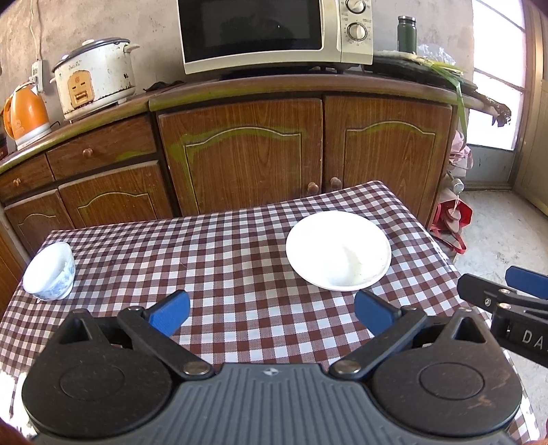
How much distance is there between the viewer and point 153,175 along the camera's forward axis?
0.59 metres

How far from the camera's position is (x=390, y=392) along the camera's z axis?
48mm

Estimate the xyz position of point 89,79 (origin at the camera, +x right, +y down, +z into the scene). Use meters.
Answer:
(-0.519, -0.434, 0.483)

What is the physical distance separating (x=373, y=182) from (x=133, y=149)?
591mm

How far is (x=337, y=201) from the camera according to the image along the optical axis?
54.1 cm

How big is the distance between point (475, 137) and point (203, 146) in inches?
67.82

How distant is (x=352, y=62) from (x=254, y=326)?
1.989 feet

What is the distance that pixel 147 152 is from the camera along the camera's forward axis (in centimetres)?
55.0

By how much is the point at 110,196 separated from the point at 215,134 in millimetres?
356

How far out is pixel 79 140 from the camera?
0.49 m

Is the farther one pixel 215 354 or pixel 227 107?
pixel 227 107

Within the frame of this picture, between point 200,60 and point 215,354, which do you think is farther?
point 200,60

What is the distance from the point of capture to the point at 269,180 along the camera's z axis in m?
0.61

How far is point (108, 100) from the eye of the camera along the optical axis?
1.845 ft

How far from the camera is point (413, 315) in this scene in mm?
83

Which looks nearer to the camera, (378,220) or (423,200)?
(378,220)

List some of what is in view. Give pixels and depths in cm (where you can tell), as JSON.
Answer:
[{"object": "orange kettle", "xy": [26, 111]}, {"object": "wide white bowl", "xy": [338, 249], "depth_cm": 40.2}, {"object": "checked table", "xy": [212, 259], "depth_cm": 41.7}, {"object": "microwave", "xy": [274, 32], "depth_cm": 45.2}, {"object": "small blue-and-white bowl", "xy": [49, 272]}, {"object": "rice cooker", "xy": [94, 76], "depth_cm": 48.9}]

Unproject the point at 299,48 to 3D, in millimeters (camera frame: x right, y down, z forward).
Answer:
(63, -429, 478)
